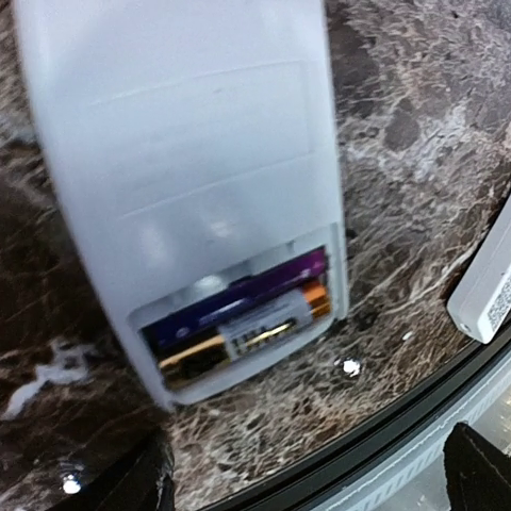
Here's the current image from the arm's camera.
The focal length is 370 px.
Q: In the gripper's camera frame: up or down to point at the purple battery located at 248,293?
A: up
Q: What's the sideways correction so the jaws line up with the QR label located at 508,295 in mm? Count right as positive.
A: 97
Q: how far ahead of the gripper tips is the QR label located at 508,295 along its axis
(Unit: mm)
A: 74
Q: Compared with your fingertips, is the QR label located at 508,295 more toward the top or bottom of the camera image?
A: top
